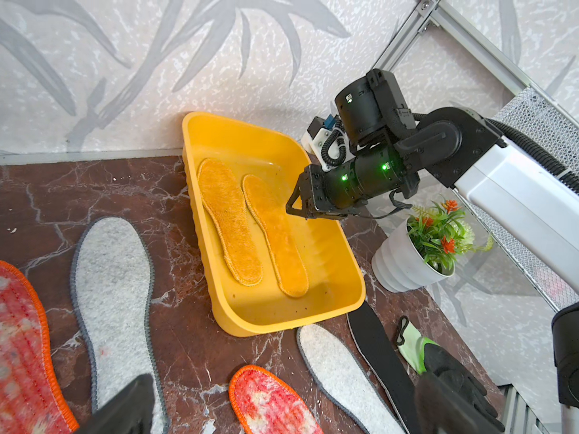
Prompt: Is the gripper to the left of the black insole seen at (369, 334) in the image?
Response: Yes

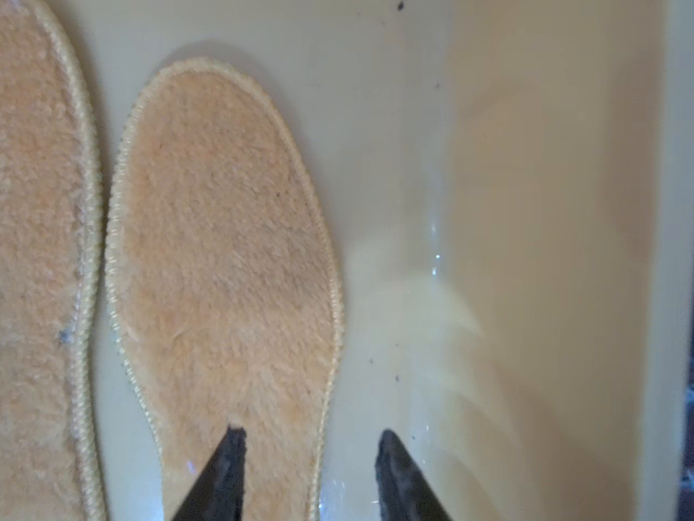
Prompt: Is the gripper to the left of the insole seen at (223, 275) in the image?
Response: No

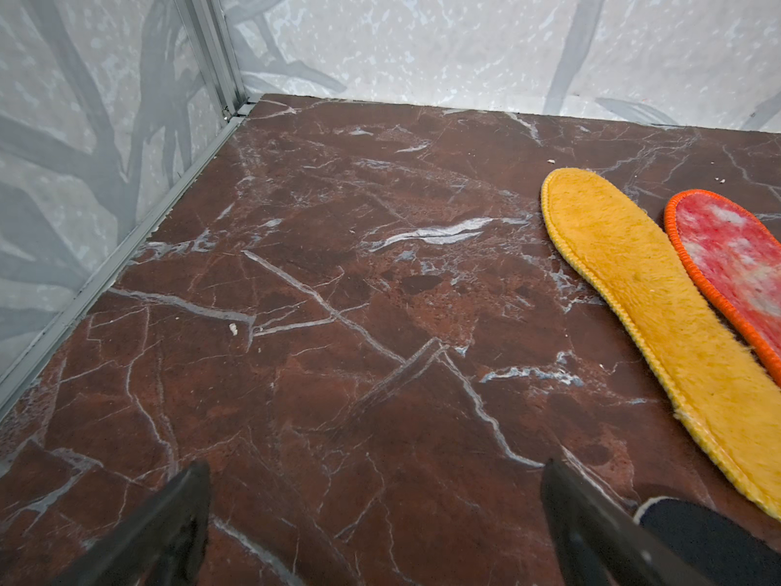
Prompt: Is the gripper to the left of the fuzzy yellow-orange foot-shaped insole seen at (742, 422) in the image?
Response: Yes

